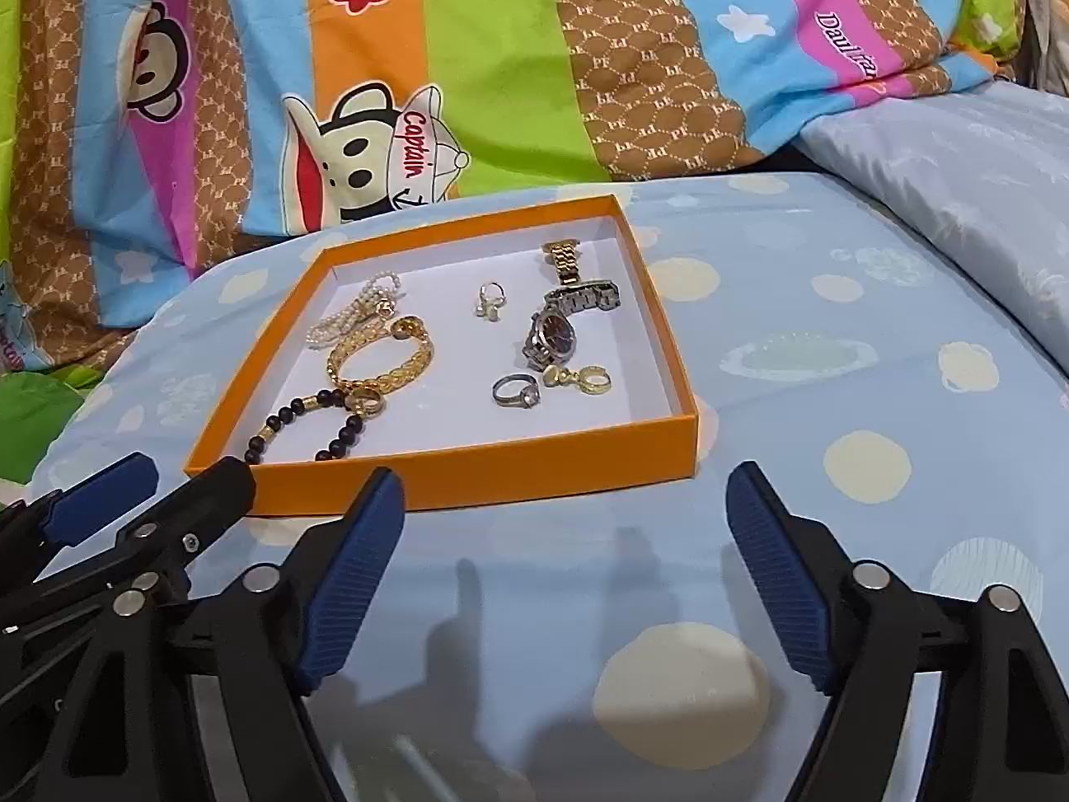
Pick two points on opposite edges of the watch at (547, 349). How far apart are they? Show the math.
Physical size ≈ 3.1 cm
Edge pixels: (541, 371), (560, 312)
Size in pixels = √((560 − 541)² + (371 − 312)²) = 62 px
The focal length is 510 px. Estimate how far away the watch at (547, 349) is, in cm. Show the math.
Depth = focal length × physical size / size in pixels = 510 × 3.1 / 62 = 25.5 cm
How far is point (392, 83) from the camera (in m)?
0.470
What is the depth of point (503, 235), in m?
0.332
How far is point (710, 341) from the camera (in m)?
0.234
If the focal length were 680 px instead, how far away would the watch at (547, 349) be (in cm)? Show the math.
Depth = focal length × physical size / size in pixels = 680 × 3.1 / 62 = 34.0 cm
